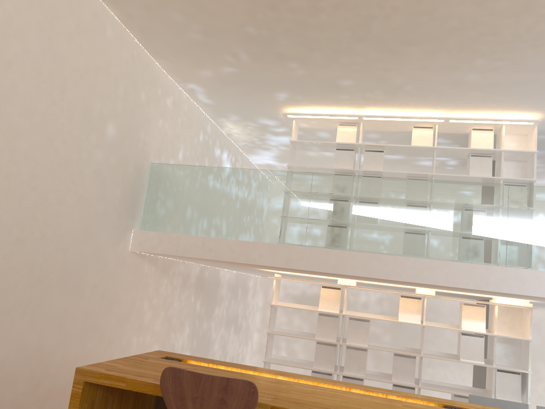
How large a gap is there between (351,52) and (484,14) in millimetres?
1206

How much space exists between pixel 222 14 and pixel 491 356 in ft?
14.7

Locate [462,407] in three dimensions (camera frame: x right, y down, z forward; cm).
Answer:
(88, 93, 217)

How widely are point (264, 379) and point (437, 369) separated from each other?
770 cm

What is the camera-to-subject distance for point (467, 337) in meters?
5.21

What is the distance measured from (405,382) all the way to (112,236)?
138 inches

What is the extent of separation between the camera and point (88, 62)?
4.09 metres

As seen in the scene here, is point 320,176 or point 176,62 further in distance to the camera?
point 176,62

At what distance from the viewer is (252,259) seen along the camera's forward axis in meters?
4.63

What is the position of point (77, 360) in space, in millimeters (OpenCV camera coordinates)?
(-1761, 1405, 4261)

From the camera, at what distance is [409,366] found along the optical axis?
5285mm

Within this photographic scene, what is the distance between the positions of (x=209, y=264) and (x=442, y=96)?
11.9 ft

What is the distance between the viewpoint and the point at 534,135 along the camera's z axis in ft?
17.8

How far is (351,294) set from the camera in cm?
954

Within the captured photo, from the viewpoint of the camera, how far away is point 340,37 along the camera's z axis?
430cm

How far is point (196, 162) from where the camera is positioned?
642 cm

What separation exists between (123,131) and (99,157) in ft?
1.55

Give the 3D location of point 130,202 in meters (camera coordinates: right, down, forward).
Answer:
(-1.48, -0.02, 4.92)

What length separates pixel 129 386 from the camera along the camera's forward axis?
6.33 feet

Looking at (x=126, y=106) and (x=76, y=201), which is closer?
(x=76, y=201)

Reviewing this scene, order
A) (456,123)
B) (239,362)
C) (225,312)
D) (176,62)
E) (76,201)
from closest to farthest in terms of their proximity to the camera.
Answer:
(76,201)
(176,62)
(456,123)
(225,312)
(239,362)

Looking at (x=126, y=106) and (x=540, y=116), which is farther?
(x=540, y=116)

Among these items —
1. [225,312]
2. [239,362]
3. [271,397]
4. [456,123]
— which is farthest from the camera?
[239,362]
